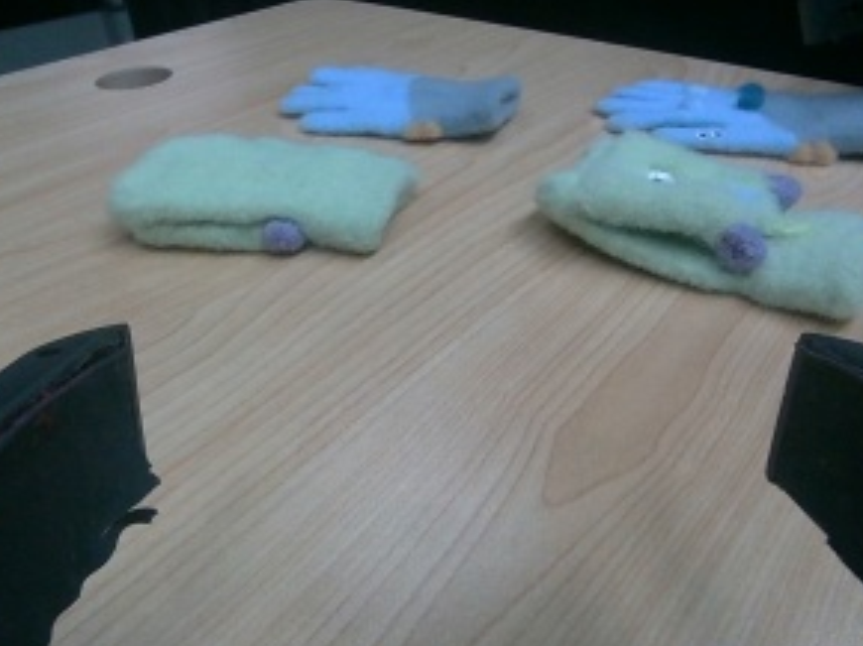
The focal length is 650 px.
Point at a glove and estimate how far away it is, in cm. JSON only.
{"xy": [355, 99], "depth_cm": 35.2}
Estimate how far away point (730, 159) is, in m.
0.301
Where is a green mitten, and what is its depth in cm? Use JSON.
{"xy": [221, 192], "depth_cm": 24.4}
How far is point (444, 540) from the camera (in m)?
0.147
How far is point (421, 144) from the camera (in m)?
0.324
